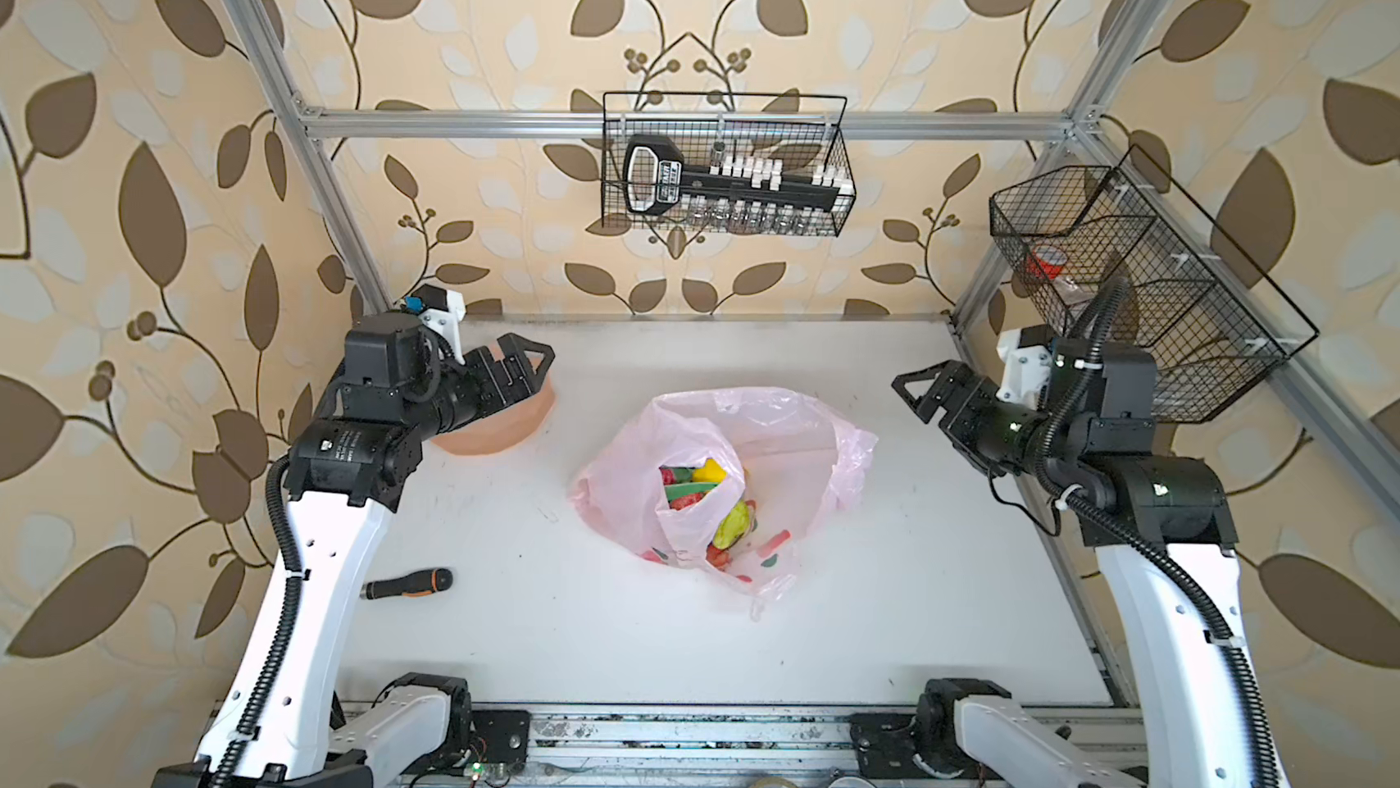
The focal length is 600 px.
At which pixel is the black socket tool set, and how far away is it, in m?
(795, 202), 0.866 m
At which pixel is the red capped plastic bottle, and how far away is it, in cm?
(1051, 258), 89.3 cm
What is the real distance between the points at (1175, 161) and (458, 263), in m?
1.113
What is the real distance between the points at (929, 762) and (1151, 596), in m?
0.443
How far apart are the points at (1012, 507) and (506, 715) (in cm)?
64.3
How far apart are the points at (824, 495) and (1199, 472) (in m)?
0.330
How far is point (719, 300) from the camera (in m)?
1.237
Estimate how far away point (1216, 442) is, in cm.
71.8
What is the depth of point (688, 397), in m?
0.725
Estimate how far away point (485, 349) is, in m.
0.596
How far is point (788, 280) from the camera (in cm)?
119.0
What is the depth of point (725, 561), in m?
0.886
